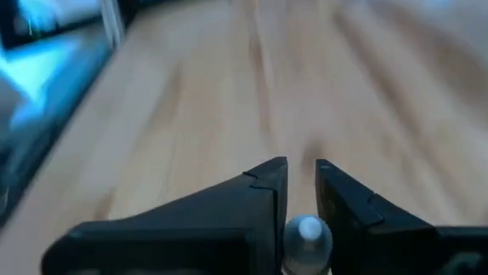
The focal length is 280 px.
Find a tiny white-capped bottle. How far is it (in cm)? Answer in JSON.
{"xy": [307, 232], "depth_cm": 7.1}
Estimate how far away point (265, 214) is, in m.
0.061
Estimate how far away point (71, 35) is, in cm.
54.9
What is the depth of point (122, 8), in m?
0.473
